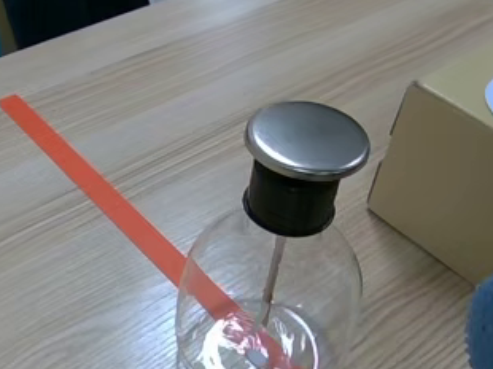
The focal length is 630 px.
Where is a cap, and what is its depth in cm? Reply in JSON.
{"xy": [306, 145], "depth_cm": 24.1}
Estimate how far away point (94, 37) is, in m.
0.592
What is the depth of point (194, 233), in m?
0.423
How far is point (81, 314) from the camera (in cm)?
37.8
